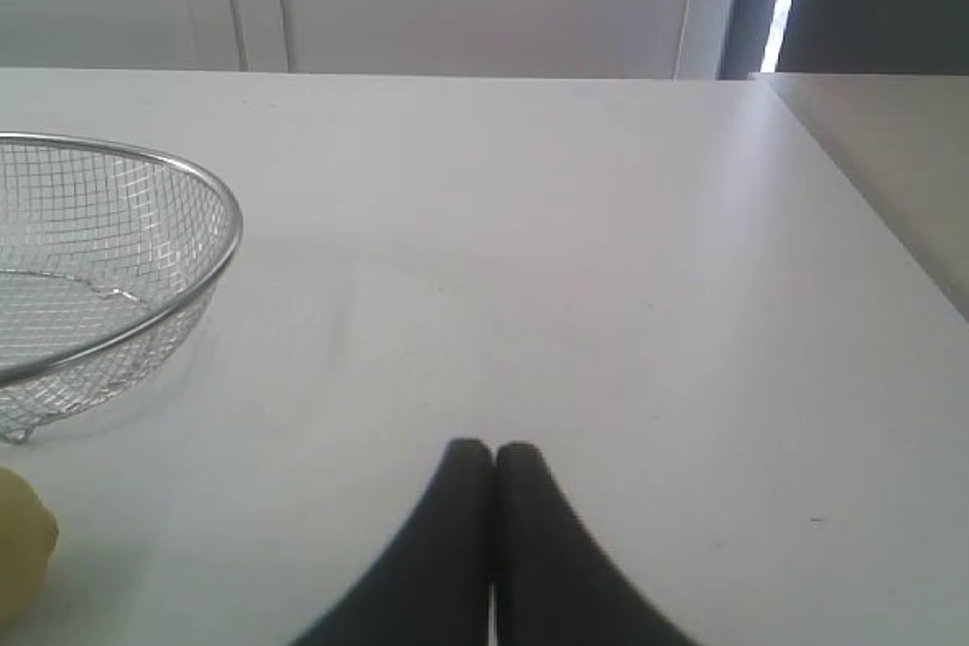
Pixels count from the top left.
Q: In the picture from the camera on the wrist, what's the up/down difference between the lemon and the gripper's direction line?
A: Down: 3.7in
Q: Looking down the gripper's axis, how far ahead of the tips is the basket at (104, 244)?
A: 13.2in
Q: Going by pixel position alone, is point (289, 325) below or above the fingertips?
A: Above
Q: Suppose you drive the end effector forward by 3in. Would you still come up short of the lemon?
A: Yes
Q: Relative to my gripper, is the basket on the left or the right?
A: Left
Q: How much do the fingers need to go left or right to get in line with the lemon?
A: Left: 6.0in
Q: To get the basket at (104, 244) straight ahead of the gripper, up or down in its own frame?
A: Down
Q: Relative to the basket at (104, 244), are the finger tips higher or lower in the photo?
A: Lower
